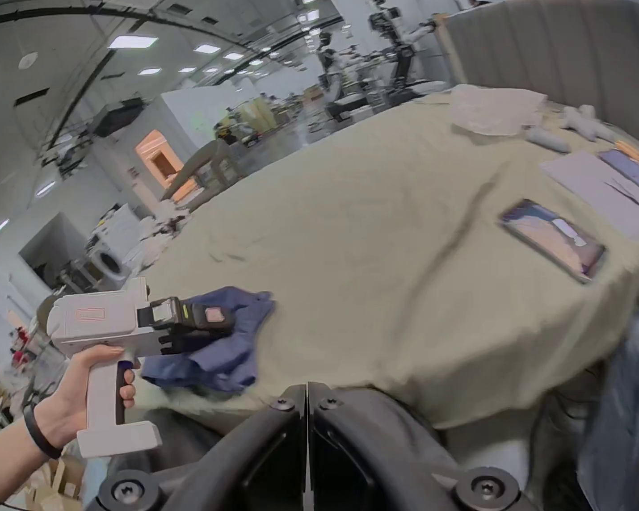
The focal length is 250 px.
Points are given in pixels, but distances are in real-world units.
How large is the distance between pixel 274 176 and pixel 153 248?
0.63 metres

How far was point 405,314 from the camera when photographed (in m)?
0.26

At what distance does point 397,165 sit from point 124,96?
341.46 inches

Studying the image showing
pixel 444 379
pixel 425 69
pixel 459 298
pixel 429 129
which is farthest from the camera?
pixel 425 69

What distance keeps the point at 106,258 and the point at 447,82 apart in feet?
16.24

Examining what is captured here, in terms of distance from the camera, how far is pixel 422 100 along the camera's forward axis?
945 mm

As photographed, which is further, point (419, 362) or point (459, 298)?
point (459, 298)

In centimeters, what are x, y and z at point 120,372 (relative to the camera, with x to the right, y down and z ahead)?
(-21.8, 12.4, 20.0)

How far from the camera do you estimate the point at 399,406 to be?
0.21 metres

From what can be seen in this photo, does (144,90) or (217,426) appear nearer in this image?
(217,426)

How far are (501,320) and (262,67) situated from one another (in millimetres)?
8372

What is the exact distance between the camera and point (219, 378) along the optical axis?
0.28 m

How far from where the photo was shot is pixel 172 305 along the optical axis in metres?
0.25

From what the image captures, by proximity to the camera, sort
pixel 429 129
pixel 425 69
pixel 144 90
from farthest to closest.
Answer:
1. pixel 144 90
2. pixel 425 69
3. pixel 429 129

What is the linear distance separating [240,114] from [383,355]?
8022 mm

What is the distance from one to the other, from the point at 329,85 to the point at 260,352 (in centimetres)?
441.3

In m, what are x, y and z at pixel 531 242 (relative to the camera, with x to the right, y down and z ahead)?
(0.257, -0.022, 0.239)

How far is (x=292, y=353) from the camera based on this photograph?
0.951 ft

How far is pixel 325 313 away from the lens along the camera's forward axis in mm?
313

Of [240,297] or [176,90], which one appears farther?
[176,90]

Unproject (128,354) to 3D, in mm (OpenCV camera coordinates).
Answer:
(-219, 110, 222)

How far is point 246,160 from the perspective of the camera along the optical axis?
224.71 inches

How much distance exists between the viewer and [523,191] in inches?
11.92
